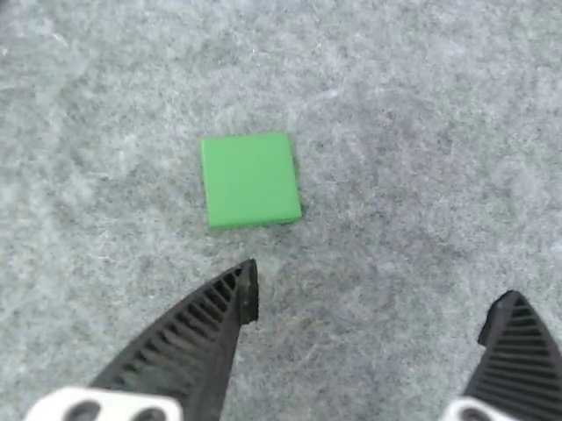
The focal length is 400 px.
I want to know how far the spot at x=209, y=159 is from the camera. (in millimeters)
155 millimeters
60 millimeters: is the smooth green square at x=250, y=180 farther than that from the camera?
yep
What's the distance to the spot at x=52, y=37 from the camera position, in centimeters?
16.5 centimeters
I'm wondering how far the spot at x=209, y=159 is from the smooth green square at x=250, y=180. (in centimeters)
1.8 centimeters
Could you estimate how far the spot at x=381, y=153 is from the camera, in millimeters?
178 millimeters
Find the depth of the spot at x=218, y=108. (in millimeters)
171 millimeters
